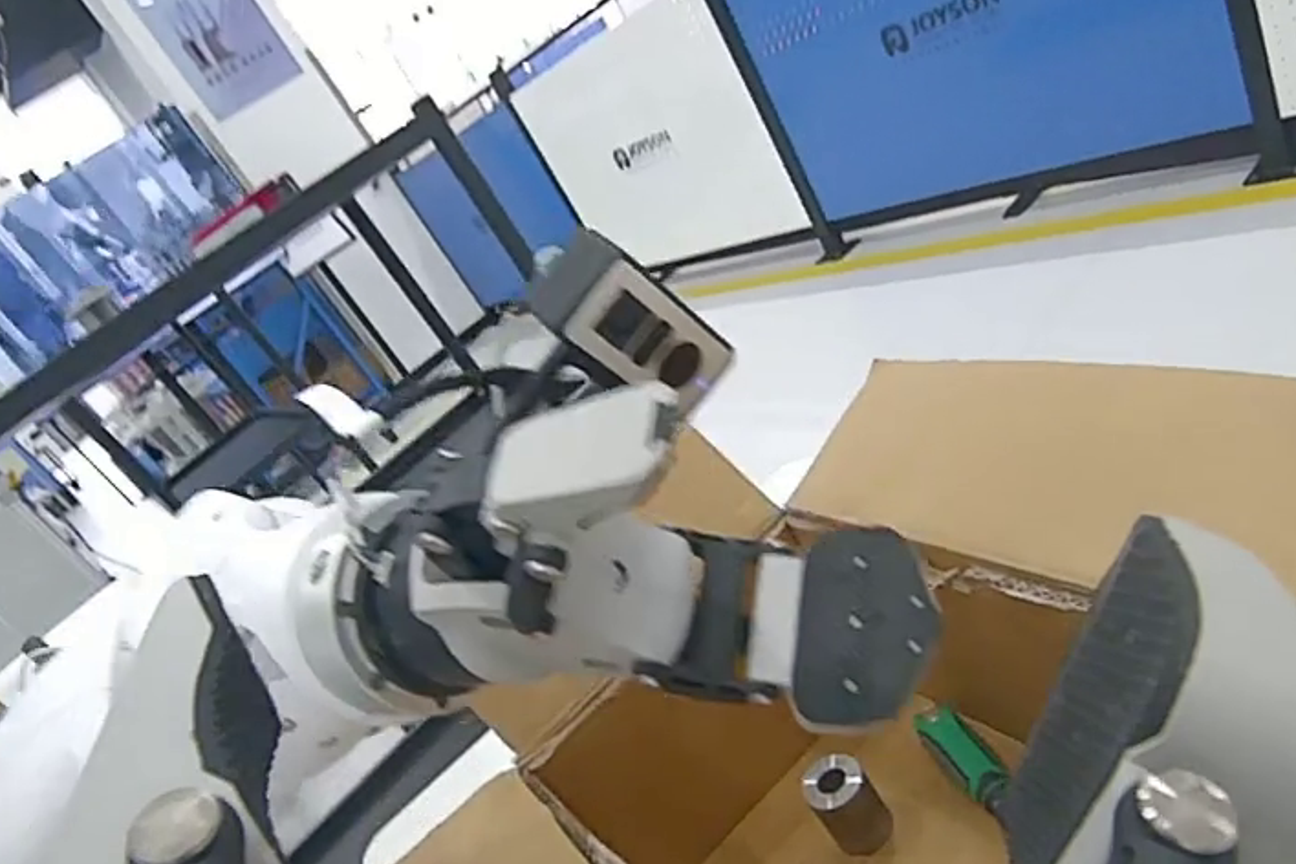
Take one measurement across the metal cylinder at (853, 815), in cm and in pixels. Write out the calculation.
Physical size: about 6.1 cm
Edges: (816, 759), (877, 850)
Size in the image = sqrt((877 - 816)^2 + (850 - 759)^2) = 110 px
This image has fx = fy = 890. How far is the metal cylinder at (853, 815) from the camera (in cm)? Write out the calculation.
Distance = focal length * physical size / size in the image = 890 * 6.1 / 110 = 49.4 cm
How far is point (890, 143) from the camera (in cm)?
291.7
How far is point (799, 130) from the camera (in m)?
3.132
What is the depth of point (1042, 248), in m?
2.445
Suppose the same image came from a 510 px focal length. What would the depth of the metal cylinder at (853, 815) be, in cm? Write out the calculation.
Distance = focal length * physical size / size in the image = 510 * 6.1 / 110 = 28.3 cm
